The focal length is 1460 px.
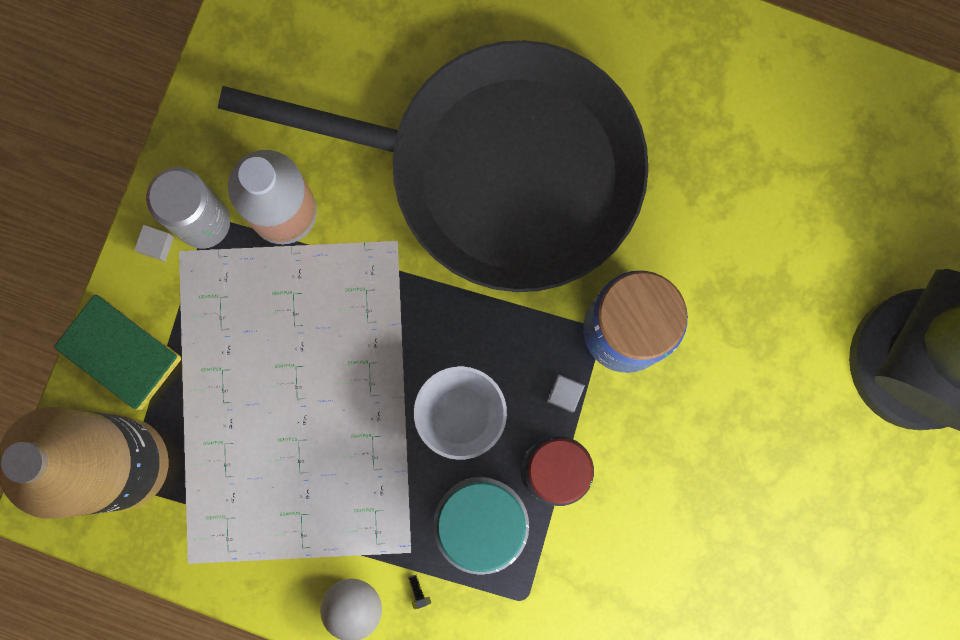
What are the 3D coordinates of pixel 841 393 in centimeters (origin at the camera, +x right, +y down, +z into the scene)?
(34.5, 7.0, 139.5)

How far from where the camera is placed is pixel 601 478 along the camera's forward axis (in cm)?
138.6

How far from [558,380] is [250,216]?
1.061 ft

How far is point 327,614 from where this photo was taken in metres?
1.323

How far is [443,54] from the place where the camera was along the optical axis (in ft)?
4.677

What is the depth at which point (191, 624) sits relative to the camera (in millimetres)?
2003

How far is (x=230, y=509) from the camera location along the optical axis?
4.528ft

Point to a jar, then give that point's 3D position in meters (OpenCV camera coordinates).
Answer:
[557, 471], at (0.066, 0.129, 1.248)

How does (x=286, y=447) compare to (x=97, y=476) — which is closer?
(x=97, y=476)

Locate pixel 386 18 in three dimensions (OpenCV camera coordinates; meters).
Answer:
(-0.091, -0.295, 1.429)

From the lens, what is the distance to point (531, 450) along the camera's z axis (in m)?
1.269

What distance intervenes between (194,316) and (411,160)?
0.255m

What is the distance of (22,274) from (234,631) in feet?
1.901

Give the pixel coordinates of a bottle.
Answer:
(80, 463)

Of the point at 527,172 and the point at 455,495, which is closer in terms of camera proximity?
the point at 455,495

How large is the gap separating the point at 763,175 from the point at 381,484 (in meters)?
0.473

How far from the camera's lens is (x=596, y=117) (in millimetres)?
1415

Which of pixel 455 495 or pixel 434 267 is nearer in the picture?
pixel 455 495

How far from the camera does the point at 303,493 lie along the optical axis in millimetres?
1382
